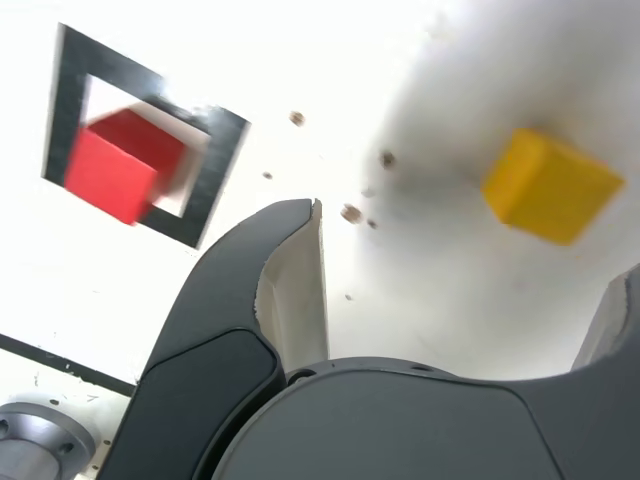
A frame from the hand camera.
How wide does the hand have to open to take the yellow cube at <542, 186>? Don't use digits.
two inches
